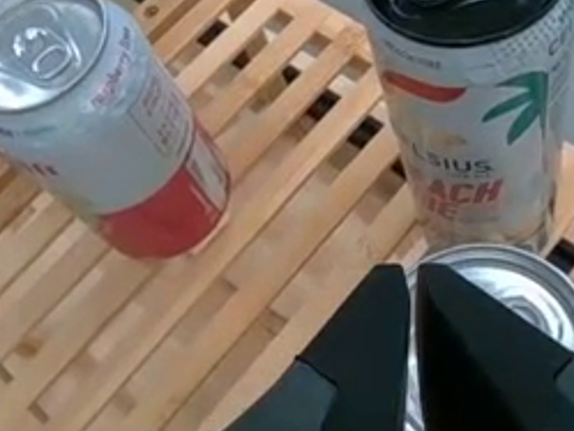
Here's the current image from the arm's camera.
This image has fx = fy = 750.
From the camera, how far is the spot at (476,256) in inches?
7.3
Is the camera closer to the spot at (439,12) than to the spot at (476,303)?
nope
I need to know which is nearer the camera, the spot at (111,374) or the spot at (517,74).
spot at (517,74)
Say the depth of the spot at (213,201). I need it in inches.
12.9
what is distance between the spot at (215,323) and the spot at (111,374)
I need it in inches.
1.9
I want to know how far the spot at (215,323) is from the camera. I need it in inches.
12.9
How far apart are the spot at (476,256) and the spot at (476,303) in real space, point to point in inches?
4.0
